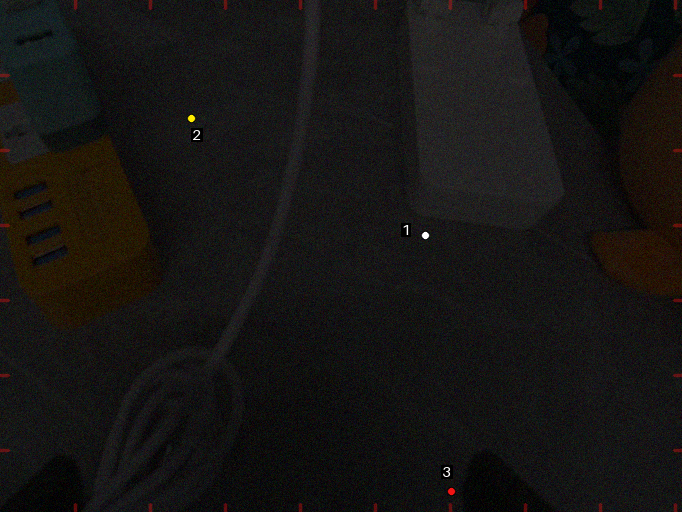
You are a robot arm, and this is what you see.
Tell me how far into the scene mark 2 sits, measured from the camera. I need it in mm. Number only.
229

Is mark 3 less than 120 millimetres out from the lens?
no

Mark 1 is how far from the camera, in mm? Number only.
226

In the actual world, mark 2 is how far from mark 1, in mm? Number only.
134

